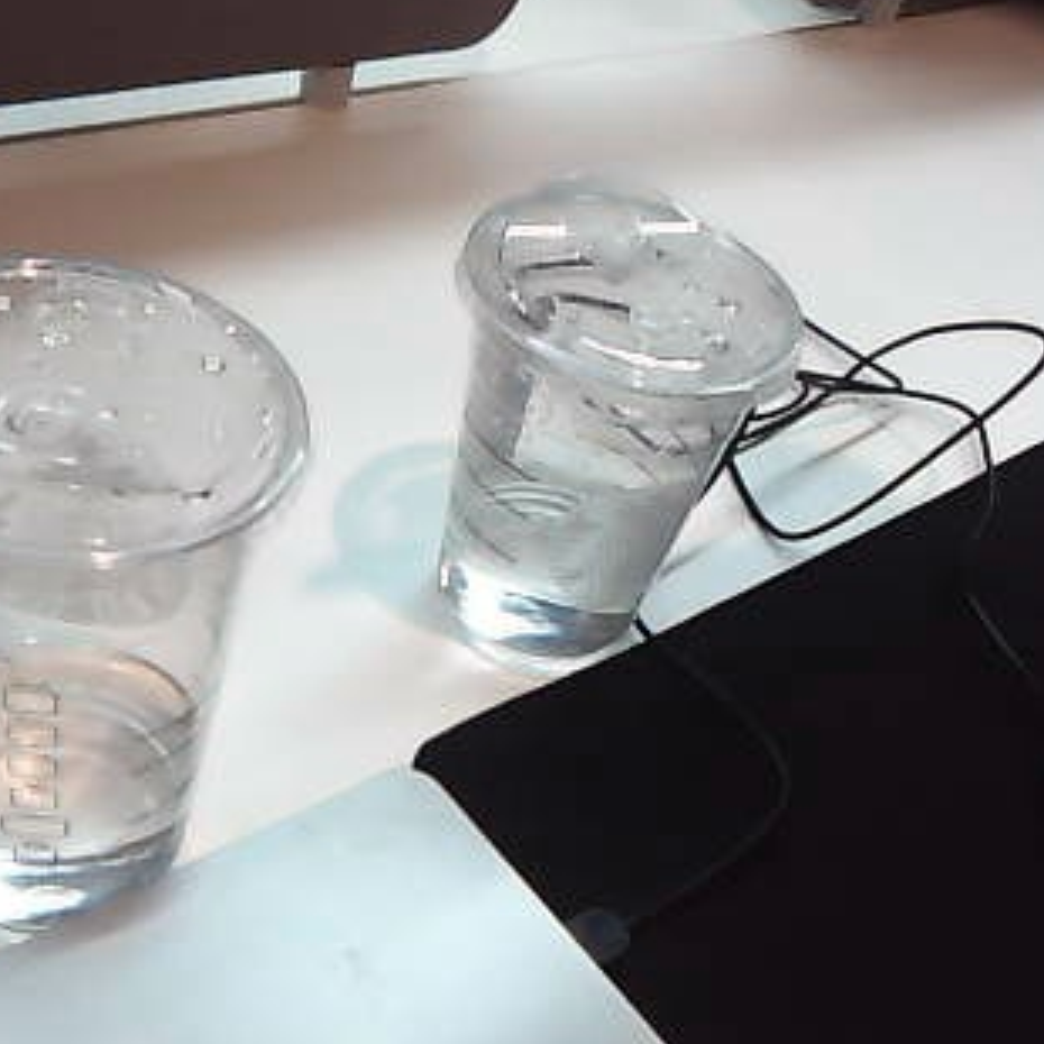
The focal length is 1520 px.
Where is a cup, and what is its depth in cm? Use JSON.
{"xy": [55, 442], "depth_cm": 29.4}
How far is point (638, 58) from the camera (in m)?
0.846
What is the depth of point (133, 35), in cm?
62.3
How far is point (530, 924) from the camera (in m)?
0.393
